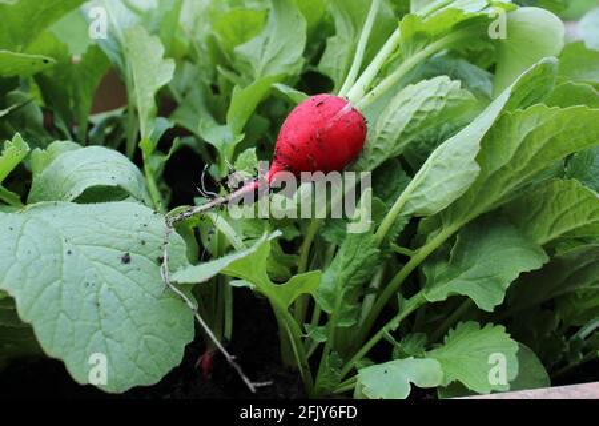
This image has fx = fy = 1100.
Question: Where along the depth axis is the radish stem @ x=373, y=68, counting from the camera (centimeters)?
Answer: 34.7

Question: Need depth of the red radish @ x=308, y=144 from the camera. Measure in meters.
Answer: 0.327

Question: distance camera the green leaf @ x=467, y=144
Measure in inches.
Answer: 11.9

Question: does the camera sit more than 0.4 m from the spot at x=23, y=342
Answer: nope

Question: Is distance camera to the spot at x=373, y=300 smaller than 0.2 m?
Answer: nope

